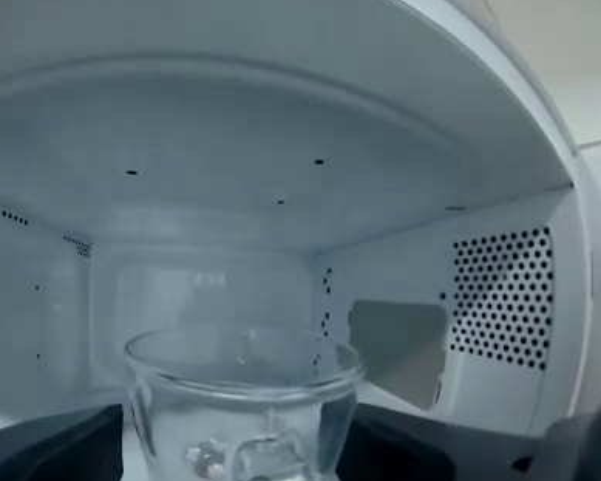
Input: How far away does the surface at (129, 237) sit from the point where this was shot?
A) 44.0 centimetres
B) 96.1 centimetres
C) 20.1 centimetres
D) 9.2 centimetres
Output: C) 20.1 centimetres
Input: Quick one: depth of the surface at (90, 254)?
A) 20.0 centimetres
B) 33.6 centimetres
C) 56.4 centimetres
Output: A) 20.0 centimetres
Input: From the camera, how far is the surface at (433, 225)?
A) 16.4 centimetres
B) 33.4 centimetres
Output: A) 16.4 centimetres
